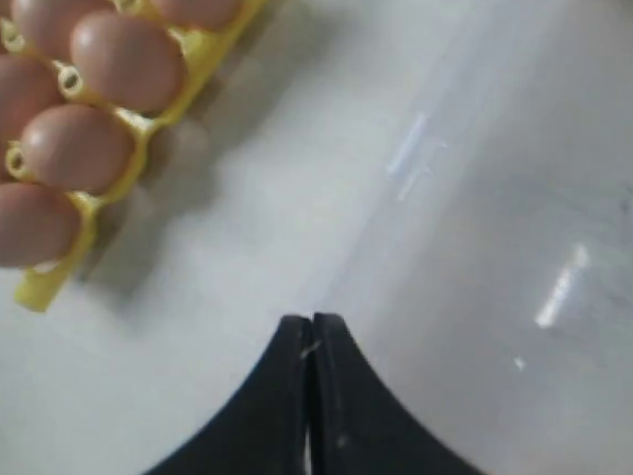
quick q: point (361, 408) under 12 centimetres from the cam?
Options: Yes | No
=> Yes
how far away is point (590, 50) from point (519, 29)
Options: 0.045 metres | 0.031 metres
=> 0.031 metres
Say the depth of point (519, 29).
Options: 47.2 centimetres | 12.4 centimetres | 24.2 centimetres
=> 24.2 centimetres
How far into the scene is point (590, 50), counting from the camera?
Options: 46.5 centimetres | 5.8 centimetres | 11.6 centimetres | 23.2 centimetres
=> 23.2 centimetres
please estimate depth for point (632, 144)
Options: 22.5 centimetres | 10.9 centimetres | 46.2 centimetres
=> 22.5 centimetres
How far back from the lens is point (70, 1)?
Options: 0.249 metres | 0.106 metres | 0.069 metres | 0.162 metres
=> 0.249 metres
